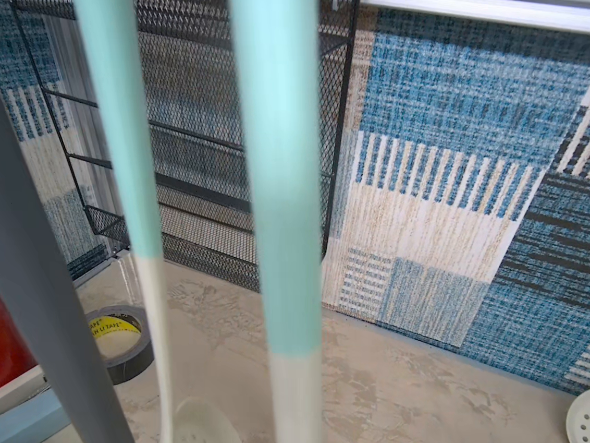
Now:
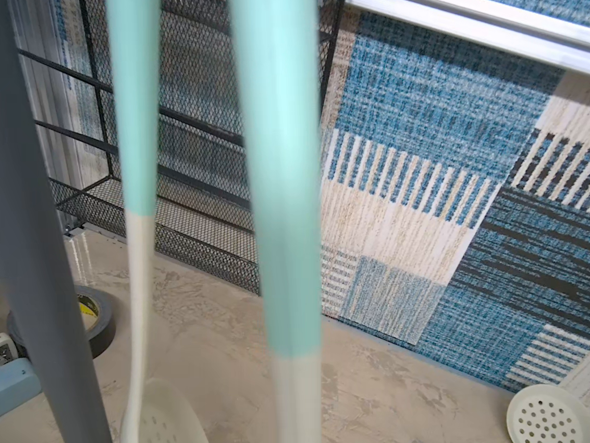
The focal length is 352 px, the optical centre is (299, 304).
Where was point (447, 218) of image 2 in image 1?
[487, 212]
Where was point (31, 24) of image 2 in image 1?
[72, 68]
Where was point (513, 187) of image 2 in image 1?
[560, 172]
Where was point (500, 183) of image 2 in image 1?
[544, 170]
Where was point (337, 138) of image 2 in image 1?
[363, 139]
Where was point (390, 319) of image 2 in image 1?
[430, 321]
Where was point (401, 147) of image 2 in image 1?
[431, 142]
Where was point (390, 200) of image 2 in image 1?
[422, 197]
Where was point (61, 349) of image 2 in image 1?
[80, 385]
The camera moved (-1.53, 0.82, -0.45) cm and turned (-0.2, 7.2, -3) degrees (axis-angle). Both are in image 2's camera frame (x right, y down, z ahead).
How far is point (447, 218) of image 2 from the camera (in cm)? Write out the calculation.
In image 1: (487, 212)
Lens distortion: small, but non-square pixels can throw off triangulation
Estimated depth ≈ 46.1 cm
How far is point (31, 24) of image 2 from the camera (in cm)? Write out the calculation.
In image 1: (72, 68)
Lens distortion: small, but non-square pixels can throw off triangulation
Estimated depth ≈ 47.0 cm
